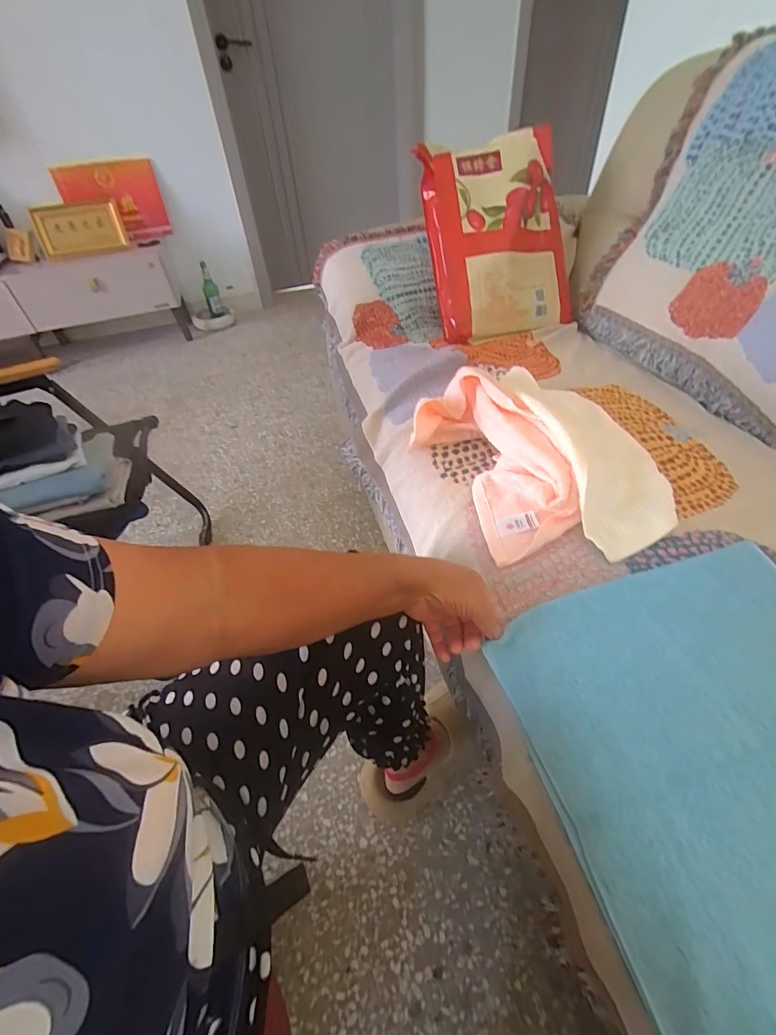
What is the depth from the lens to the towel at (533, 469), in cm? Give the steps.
Opposite edges: (410, 446), (643, 448)
Physical span across the line of sight ≈ 31.4 cm
Span in the image = √((643 − 410)² + (448 − 446)²) = 233 px
Focal length ≈ 430 px
Depth = focal length × physical span / span in the image = 430 × 31.4 / 233 = 57.9 cm
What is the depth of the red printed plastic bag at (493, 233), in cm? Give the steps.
Opposite edges: (500, 136), (530, 331)
Physical span across the line of sight ≈ 42.7 cm
Span in the image = √((530 − 500)² + (331 − 136)²) = 197 px
Depth = focal length × physical span / span in the image = 430 × 42.7 / 197 = 93.2 cm
